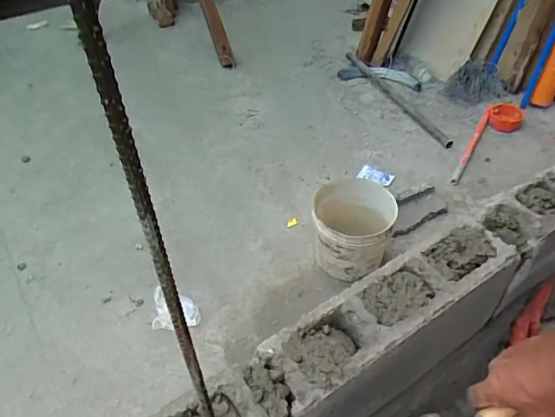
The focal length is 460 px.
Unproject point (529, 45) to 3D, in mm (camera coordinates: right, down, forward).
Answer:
(847, -546, 1559)

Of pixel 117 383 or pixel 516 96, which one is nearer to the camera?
pixel 117 383

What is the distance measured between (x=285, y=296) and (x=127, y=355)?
15.52 inches

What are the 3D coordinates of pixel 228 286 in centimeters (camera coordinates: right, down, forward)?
(-12.7, 20.0, 119.3)

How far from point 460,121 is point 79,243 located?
1311mm

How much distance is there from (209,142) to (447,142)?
78.6 cm

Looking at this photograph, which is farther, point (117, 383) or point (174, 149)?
point (174, 149)

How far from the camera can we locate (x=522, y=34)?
154.8 centimetres

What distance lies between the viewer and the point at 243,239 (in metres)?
1.257

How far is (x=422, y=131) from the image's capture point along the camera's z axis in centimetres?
159.9

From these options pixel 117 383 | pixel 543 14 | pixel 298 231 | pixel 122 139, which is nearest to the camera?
pixel 122 139

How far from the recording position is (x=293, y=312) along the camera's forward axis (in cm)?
110.6

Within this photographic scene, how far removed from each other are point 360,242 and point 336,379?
1.823 ft

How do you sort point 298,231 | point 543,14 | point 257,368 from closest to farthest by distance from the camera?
1. point 257,368
2. point 298,231
3. point 543,14

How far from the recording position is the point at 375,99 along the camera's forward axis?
172.1 cm

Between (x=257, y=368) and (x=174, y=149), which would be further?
(x=174, y=149)

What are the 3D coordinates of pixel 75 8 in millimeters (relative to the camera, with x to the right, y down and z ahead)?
(-85, -85, 196)

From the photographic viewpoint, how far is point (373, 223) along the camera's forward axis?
1.152 m

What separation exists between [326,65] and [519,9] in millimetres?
731

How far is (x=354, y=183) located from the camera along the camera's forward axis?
1.189 m

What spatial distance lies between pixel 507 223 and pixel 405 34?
121.4 centimetres

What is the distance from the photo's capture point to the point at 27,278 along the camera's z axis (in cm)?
121.2

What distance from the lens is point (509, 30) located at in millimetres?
1546
